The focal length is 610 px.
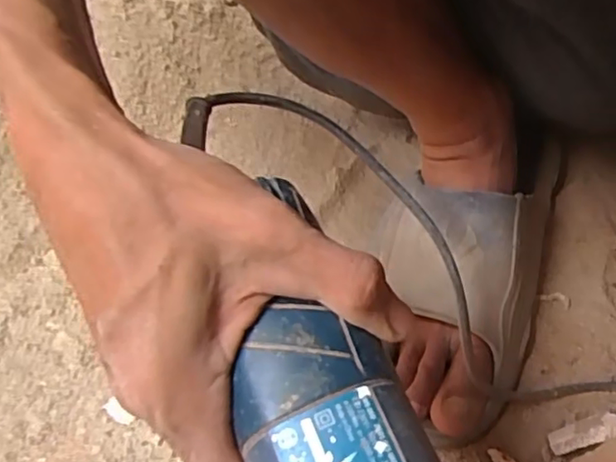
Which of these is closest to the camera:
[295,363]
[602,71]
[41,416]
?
[295,363]

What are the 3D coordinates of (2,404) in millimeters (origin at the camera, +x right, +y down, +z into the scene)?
(-183, 110, 422)

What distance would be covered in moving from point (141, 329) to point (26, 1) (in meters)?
0.151

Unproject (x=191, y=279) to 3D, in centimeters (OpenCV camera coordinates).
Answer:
(-3.6, 1.7, 21.4)

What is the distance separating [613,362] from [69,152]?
1.115ft

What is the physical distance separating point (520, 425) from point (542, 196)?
0.183m

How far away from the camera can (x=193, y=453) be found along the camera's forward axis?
0.214 metres

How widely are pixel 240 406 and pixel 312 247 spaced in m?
0.059

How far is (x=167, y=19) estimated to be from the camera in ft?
1.907

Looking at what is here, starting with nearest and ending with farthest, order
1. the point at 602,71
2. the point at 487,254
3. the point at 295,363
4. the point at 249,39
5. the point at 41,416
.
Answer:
the point at 295,363
the point at 602,71
the point at 487,254
the point at 41,416
the point at 249,39

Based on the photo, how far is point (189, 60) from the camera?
576 mm

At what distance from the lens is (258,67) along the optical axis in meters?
0.576

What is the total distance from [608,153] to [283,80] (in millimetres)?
294

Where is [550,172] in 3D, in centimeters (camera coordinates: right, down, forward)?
(19.4, -4.8, 46.6)

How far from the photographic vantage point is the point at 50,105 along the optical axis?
236mm

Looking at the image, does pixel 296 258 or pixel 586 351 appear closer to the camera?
pixel 296 258

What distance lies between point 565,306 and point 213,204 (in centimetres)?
29.3

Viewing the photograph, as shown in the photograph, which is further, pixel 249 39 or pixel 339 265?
pixel 249 39

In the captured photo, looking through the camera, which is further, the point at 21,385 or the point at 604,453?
the point at 21,385

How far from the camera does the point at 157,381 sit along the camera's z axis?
0.676 feet

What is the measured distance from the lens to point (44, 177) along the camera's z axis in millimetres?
233

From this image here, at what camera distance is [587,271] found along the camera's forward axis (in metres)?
0.422

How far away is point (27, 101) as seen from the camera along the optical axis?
9.48 inches
